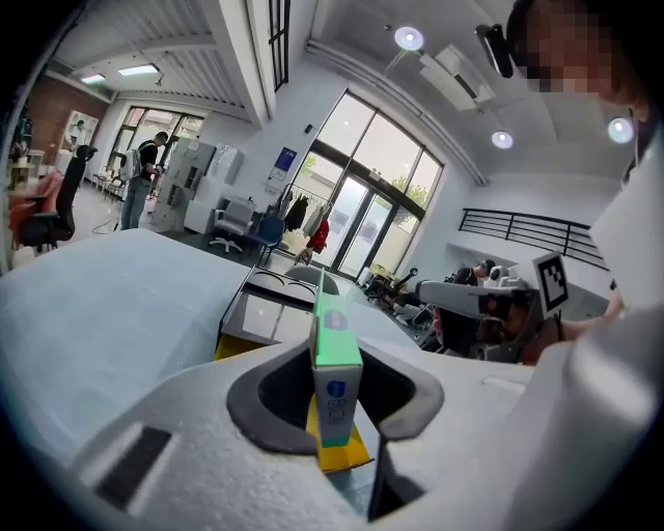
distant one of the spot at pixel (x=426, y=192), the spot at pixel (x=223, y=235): spot at pixel (x=426, y=192)
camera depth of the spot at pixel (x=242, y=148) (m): 2.53
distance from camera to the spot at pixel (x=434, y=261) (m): 4.29
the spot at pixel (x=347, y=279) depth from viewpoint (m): 4.17
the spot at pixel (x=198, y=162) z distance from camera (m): 2.04
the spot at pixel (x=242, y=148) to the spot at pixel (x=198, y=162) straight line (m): 0.92
